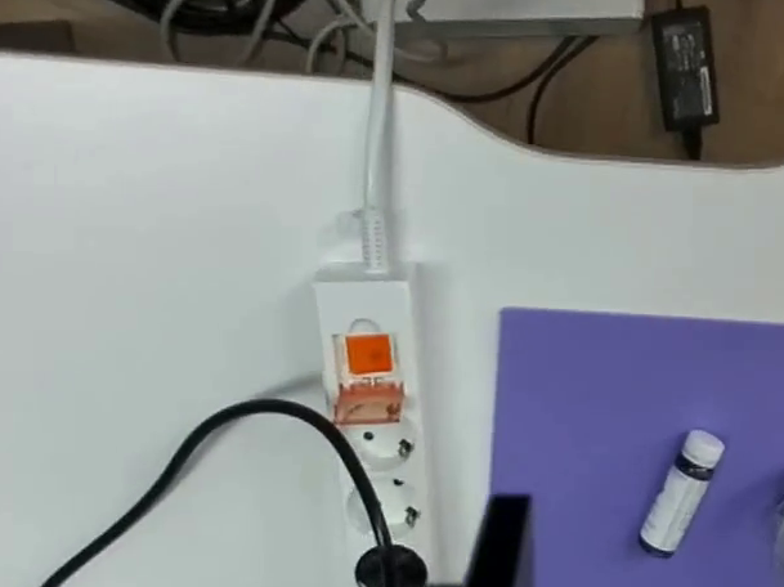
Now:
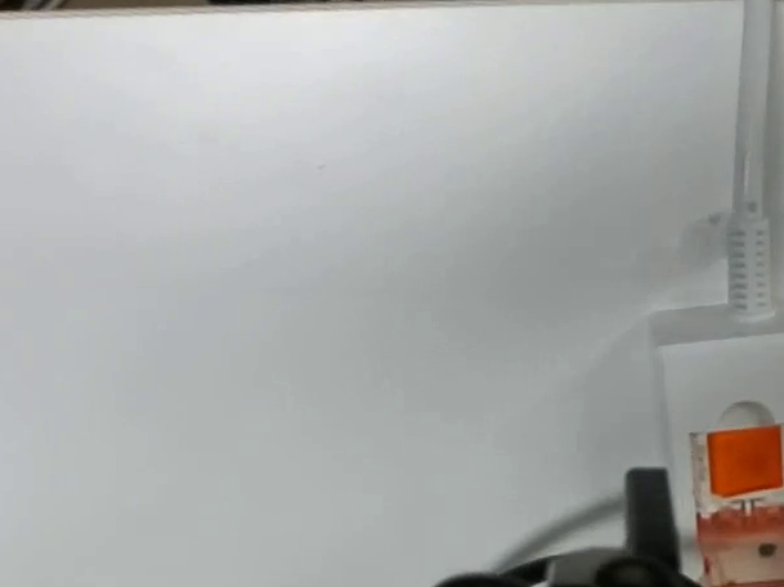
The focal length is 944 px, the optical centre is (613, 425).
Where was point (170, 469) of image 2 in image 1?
[2, 340]
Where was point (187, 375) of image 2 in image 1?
[16, 280]
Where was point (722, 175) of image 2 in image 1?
[363, 185]
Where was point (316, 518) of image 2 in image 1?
[102, 379]
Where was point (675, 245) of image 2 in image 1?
[335, 224]
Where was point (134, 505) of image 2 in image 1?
out of view
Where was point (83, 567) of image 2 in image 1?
out of view
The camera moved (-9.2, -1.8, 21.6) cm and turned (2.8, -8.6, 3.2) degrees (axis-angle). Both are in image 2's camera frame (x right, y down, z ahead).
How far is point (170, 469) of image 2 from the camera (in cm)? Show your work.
Same point in image 1: (2, 340)
Lens distortion: small
Corrected for the turn = (2, 340) rotated by (-2.8, 8.6, -3.2) degrees = (185, 419)
Parallax in y = 419 − 469 = -50 px
Pixels from centre = 419 − 425 = -6 px
Depth = (focal length × move down − pixels from centre × move ahead) ÷ parallax = (944 × (-1.8) − (-6) × 21.6) ÷ (-50) = (-1699.2 − (-129.6)) ÷ (-50) = -1569.6 ÷ (-50) = 31.4 cm
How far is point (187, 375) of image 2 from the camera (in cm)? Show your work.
Same point in image 1: (16, 280)
Lens distortion: small
Corrected for the turn = (16, 280) rotated by (-2.8, 8.6, -3.2) degrees = (196, 363)
Parallax in y = 363 − 375 = -12 px
Pixels from centre = 363 − 425 = -62 px
Depth = (focal length × move down − pixels from centre × move ahead) ÷ parallax = (944 × (-1.8) − (-62) × 21.6) ÷ (-12) = (-1699.2 − (-1339.2)) ÷ (-12) = -360 ÷ (-12) = 30.0 cm
